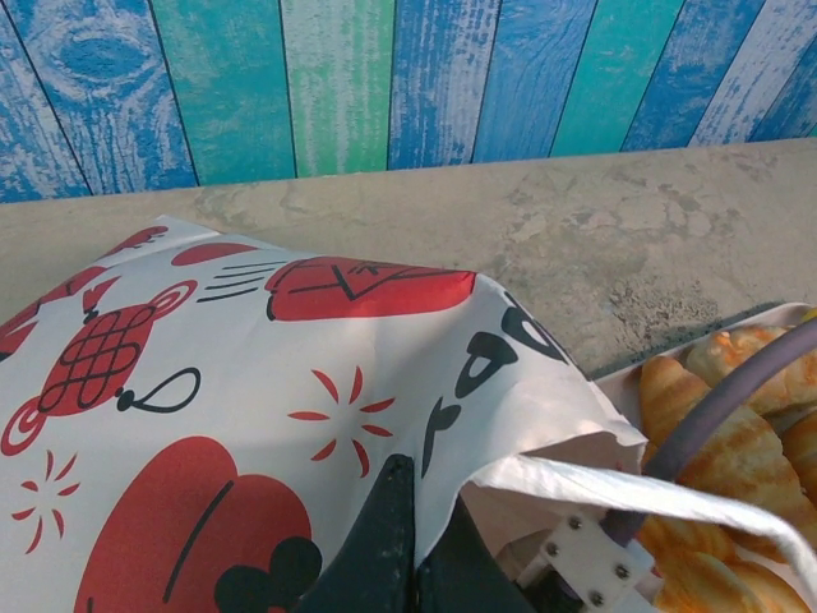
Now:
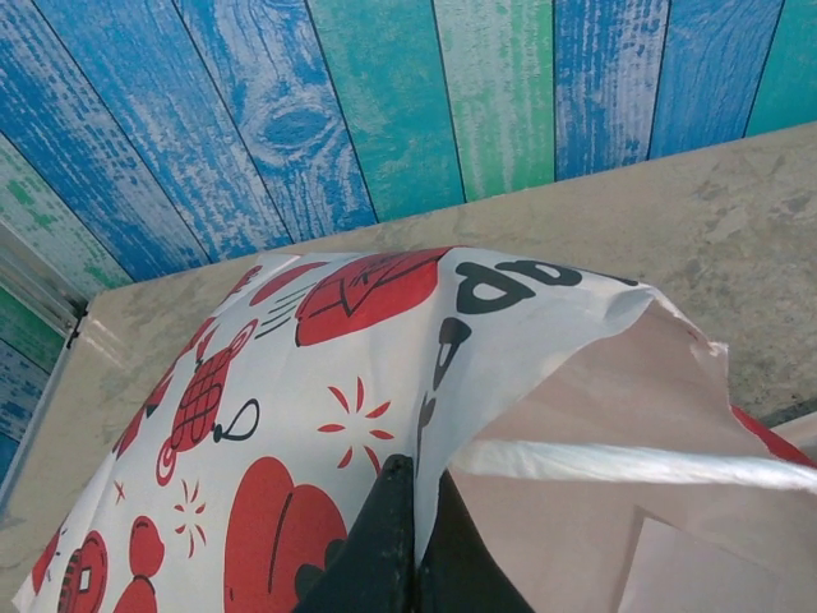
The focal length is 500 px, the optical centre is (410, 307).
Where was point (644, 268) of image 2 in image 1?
[458, 258]
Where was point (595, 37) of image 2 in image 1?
[432, 36]
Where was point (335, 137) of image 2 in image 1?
[153, 80]
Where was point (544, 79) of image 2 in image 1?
[382, 66]
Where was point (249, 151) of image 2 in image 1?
[38, 74]
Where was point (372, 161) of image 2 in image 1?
[196, 116]
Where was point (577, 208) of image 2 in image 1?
[404, 197]
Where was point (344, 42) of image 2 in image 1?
out of view
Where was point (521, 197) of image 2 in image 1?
[352, 180]
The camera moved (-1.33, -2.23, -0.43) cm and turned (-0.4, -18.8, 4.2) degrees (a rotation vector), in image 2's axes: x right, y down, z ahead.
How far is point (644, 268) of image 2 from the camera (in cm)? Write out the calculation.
Match in image 1: (458, 258)
Lens distortion: small
With the camera's turn undone = (458, 258) rotated by (0.4, 18.8, -4.2) degrees = (631, 240)
Disparity in y = 240 - 268 = -28 px
Pixels from centre = 240 - 307 = -67 px
Depth = (focal length * move down - pixels from centre * move ahead) / disparity = (500 * (-2.23) - (-67) * (-0.43)) / (-28) = (-1115 - 28.81) / (-28) = -1143.81 / (-28) = 40.9 cm
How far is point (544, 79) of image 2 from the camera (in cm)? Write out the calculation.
Match in image 1: (382, 66)
Lens distortion: small
With the camera's turn undone = (382, 66) rotated by (0.4, 18.8, -4.2) degrees = (531, 51)
Disparity in y = 51 - 79 = -28 px
Pixels from centre = 51 - 307 = -256 px
Depth = (focal length * move down - pixels from centre * move ahead) / disparity = (500 * (-2.23) - (-256) * (-0.43)) / (-28) = (-1115 - 110.08) / (-28) = -1225.08 / (-28) = 43.8 cm
